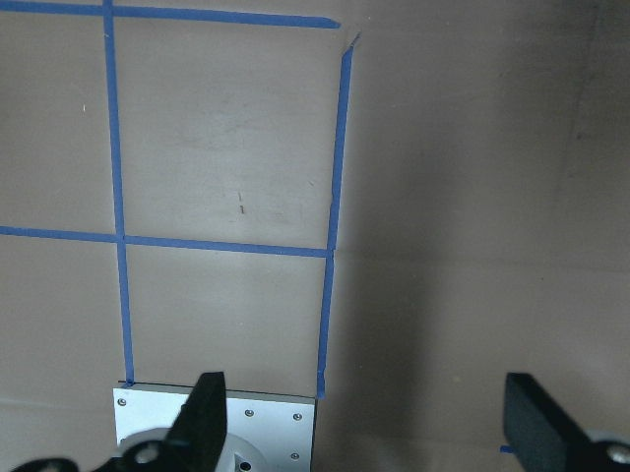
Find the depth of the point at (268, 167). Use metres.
0.484
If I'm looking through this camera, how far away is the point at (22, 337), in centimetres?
54.8
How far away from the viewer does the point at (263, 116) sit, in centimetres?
47.0
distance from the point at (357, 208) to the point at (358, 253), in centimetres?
5.0
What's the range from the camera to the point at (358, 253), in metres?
0.507
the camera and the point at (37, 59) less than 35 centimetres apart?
no
